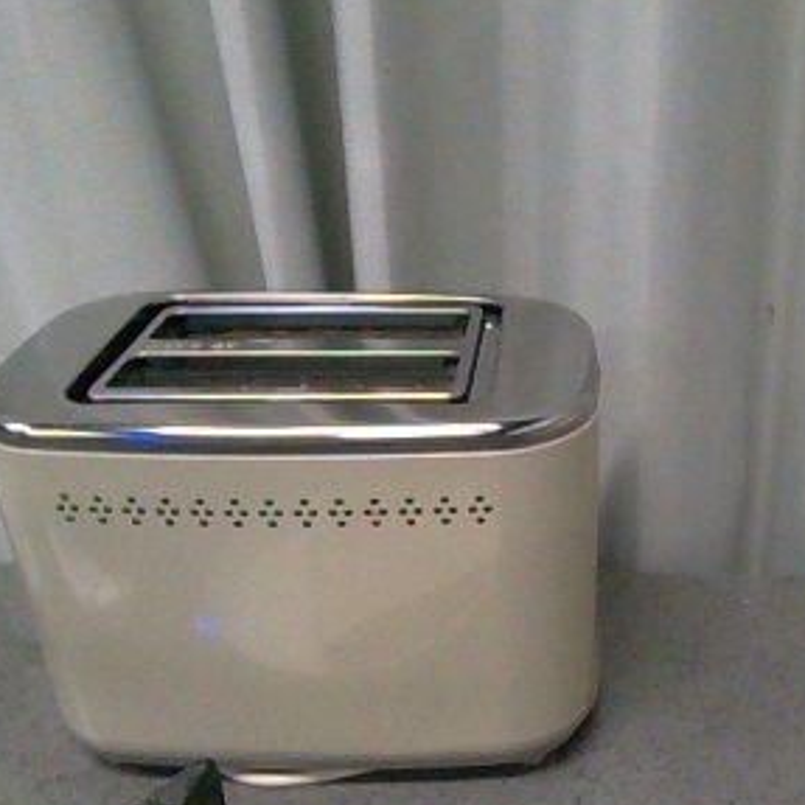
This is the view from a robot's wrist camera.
In the real world, how wide is the toaster?
Answer:
approximately 23.5 centimeters
How far from the camera would you say the toaster is?
Answer:
approximately 42.7 centimeters
